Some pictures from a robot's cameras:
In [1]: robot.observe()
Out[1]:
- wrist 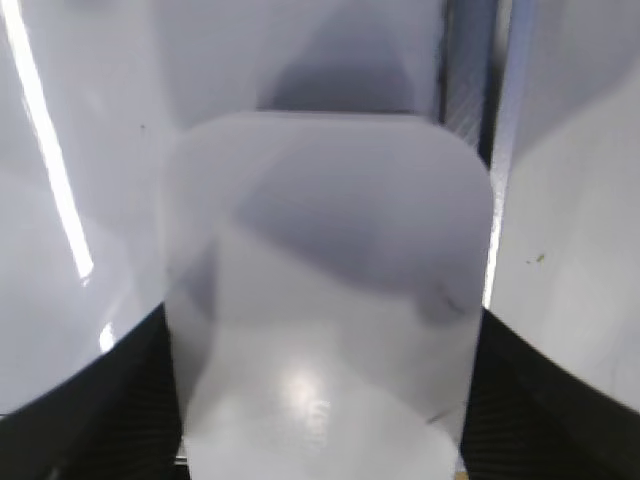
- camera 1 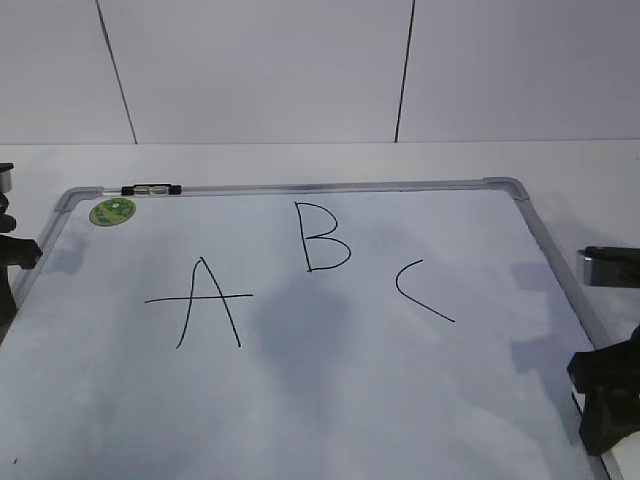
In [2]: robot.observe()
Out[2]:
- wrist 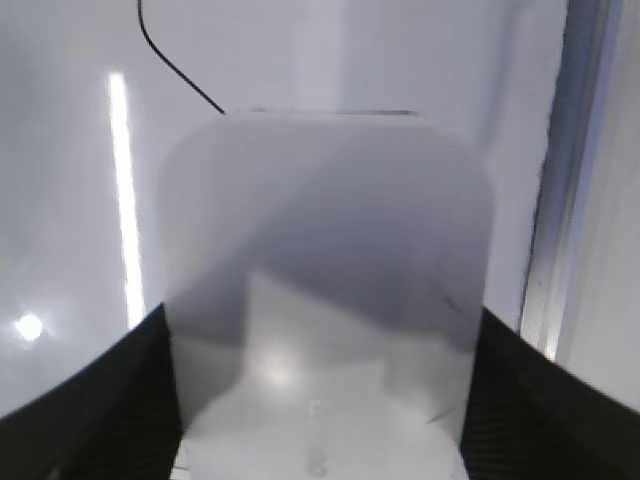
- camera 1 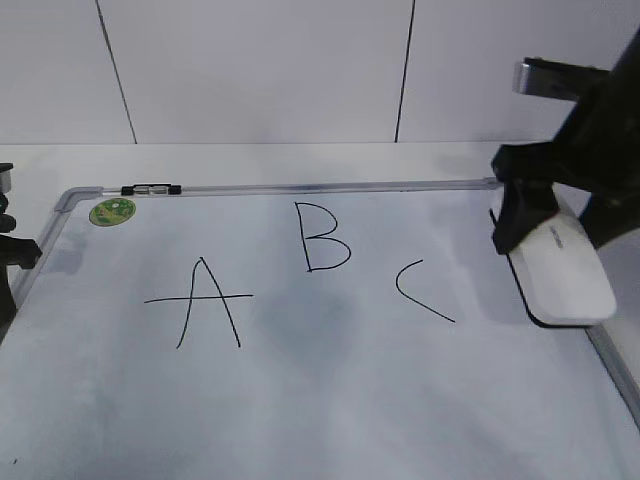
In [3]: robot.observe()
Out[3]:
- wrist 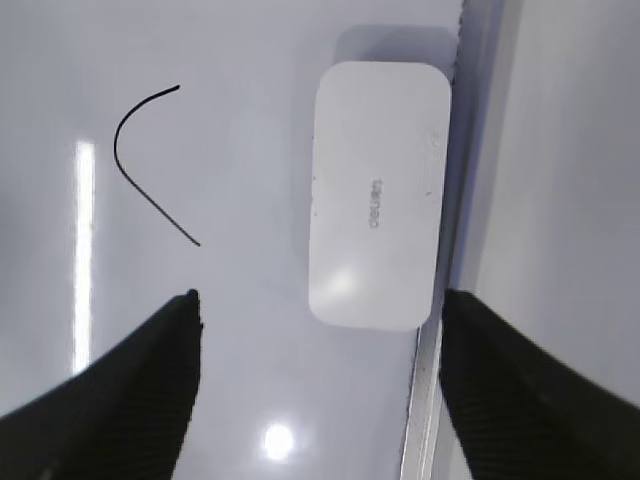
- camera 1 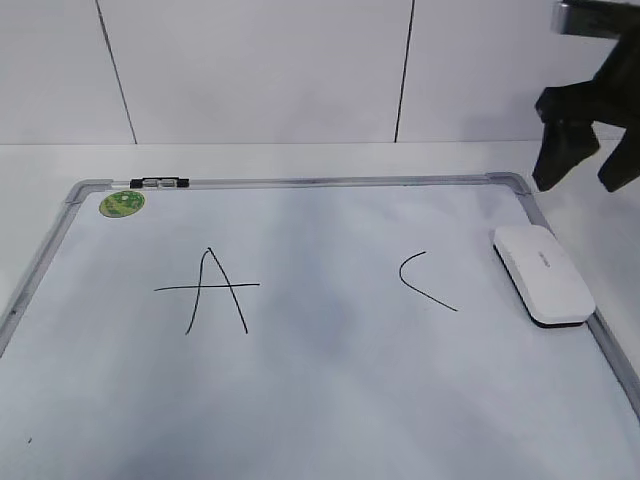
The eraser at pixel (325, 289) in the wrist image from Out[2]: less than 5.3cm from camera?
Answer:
no
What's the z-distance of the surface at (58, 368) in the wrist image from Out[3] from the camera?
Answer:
roughly 30.9cm
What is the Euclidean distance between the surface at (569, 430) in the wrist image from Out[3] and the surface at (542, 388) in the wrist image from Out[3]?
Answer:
roughly 1.0cm
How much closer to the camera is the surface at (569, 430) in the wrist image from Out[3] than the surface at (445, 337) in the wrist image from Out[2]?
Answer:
3.2cm
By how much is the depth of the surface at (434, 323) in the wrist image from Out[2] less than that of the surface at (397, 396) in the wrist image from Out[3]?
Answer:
18.7cm
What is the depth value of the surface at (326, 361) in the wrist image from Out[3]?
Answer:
roughly 28.5cm
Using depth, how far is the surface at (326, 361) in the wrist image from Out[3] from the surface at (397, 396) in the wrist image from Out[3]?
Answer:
roughly 4.5cm
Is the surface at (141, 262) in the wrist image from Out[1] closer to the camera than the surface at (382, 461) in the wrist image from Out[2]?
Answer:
no
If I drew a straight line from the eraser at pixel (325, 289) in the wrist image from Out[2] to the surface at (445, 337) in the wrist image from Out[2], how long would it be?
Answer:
roughly 2.6cm
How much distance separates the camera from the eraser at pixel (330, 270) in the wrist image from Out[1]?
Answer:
roughly 9.2cm
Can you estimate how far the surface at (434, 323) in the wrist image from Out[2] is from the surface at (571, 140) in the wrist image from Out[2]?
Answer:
roughly 14.9cm
